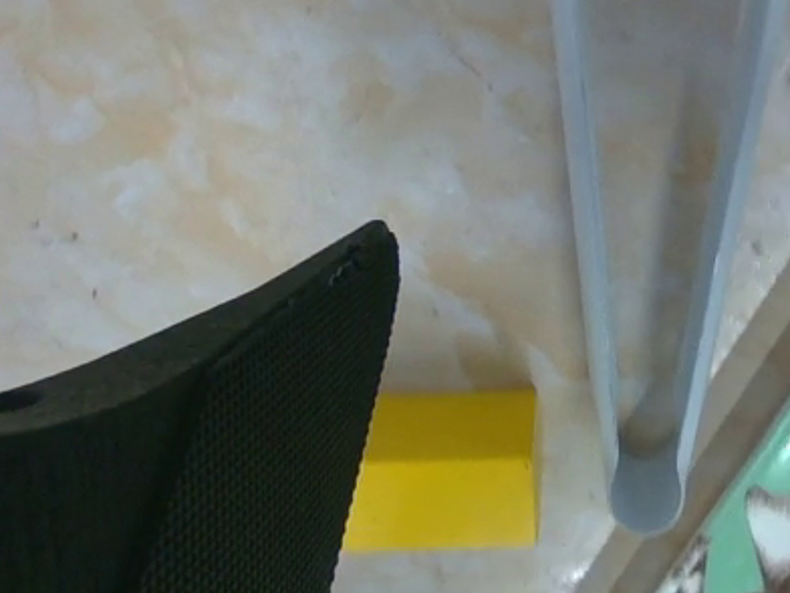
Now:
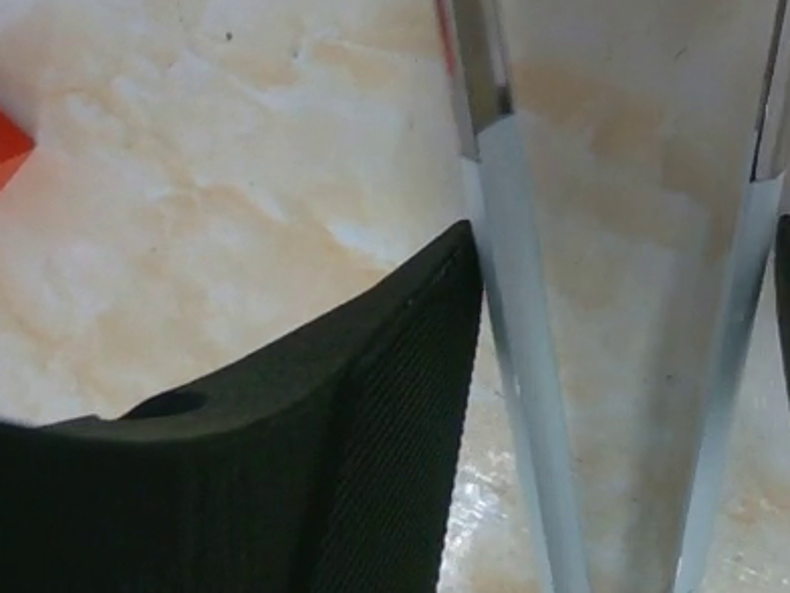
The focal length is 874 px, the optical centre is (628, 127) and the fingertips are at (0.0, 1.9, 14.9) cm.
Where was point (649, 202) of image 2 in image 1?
out of view
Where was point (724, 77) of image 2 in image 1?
out of view
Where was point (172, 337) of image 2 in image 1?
[133, 16]
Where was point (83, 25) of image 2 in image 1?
out of view
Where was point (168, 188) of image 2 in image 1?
out of view
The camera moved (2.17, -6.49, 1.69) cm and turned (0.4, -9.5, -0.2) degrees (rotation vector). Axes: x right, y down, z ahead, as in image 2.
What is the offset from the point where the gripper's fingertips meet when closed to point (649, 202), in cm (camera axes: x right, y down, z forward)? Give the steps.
Match in image 1: out of view, so can't triangulate
Depth ≈ 15.4 cm
Right of the camera = (x - centre x) * depth / focal length = (649 - 628) * 15.4 / 874 = 0.4 cm
Down from the camera = (y - centre y) * depth / focal length = (202 - 127) * 15.4 / 874 = 1.3 cm
From the fingertips = (right, down, depth) - fingertips = (0.4, 1.3, 15.4) - (0.0, 1.9, 14.9) = (0.4, -0.6, 0.5) cm
Between the fingers? maybe
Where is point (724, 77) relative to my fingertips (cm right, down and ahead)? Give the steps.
Match in image 1: out of view, so can't triangulate
Depth ≈ 14.5 cm
Right of the camera = (x - centre x) * depth / focal length = (724 - 628) * 14.5 / 874 = 1.6 cm
Down from the camera = (y - centre y) * depth / focal length = (77 - 127) * 14.5 / 874 = -0.8 cm
From the fingertips = (right, down, depth) - fingertips = (1.6, -0.8, 14.5) - (0.0, 1.9, 14.9) = (1.6, -2.7, -0.4) cm
Between the fingers? no
